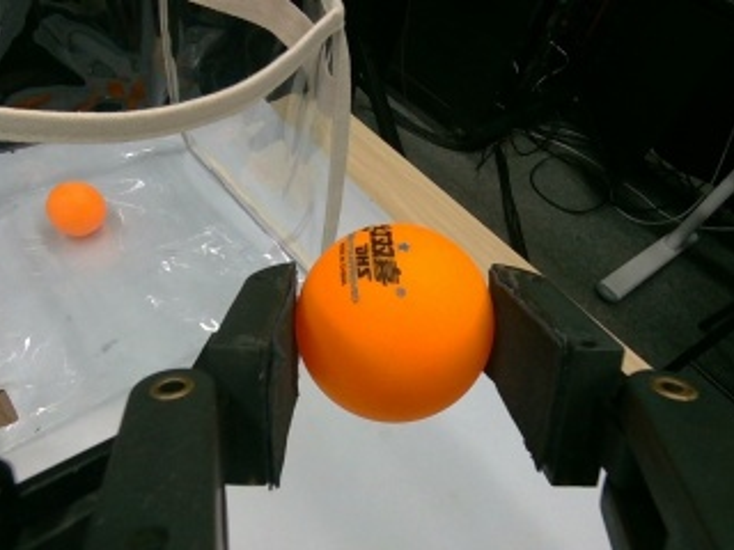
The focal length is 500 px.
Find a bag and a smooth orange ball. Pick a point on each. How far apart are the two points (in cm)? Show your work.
Bag: pixel (26, 315), depth ≈ 33.4 cm
Smooth orange ball: pixel (74, 202), depth ≈ 36.2 cm
Gap across the image ≈ 8.2 cm
Depth gap = 36.2 - 33.4 = 2.8 cm
Total distance = √(gap across the image² + depth gap²) = √(8.2² + 2.8²) = 8.7 cm
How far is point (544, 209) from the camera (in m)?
1.553
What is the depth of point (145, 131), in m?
0.161
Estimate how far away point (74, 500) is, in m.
0.062
